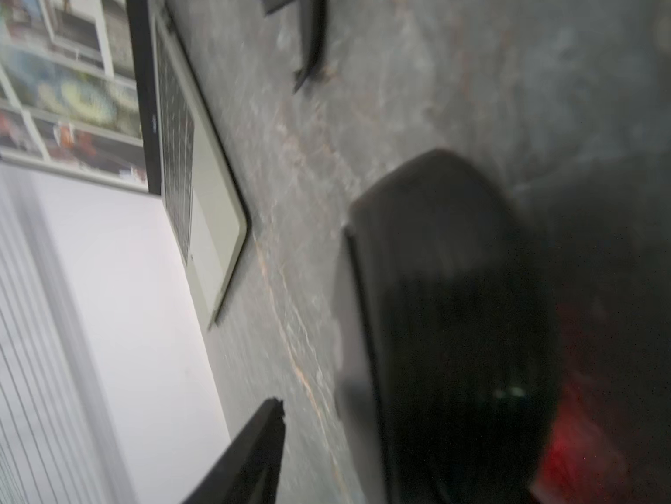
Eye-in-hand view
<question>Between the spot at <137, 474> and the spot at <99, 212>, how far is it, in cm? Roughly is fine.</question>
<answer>Estimated: 45 centimeters.</answer>
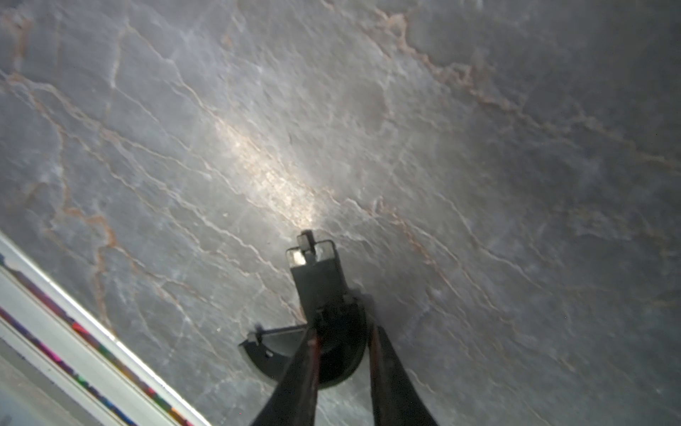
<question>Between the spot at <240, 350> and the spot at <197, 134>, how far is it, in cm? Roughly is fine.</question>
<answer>Estimated: 8 centimeters.</answer>
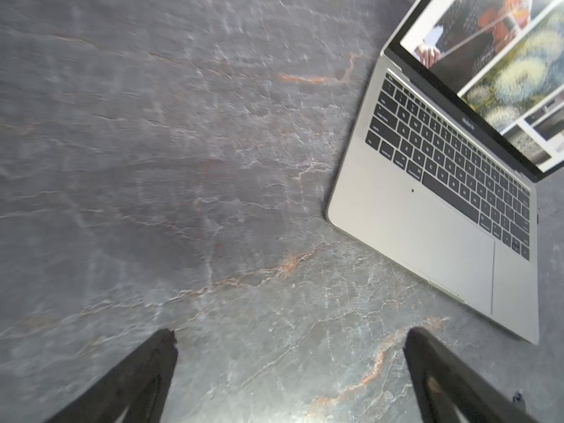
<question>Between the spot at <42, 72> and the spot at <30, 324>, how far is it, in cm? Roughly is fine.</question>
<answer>Estimated: 15 centimeters.</answer>
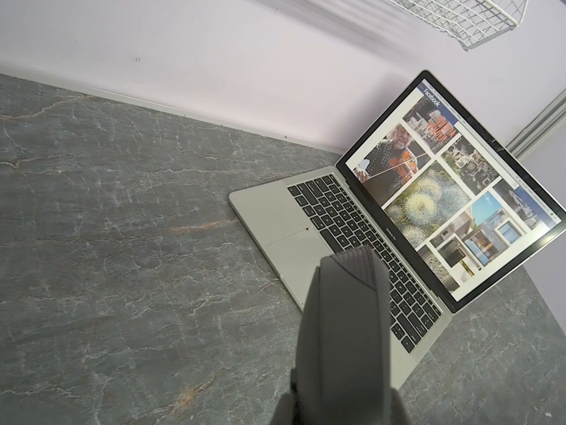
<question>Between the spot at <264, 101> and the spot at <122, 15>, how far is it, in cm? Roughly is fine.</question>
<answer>Estimated: 21 centimeters.</answer>
